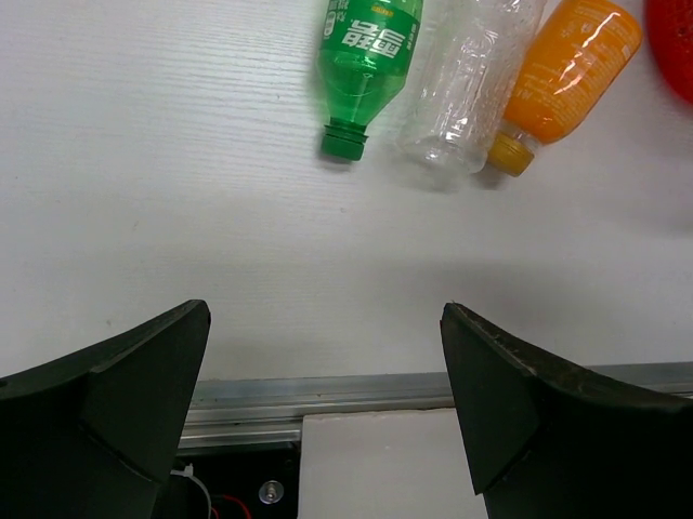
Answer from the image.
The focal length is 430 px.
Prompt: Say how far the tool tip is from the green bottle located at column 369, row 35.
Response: 18.5 centimetres

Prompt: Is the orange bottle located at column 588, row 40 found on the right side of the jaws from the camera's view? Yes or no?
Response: yes

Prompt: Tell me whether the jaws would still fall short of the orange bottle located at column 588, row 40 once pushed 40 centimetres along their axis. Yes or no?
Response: no

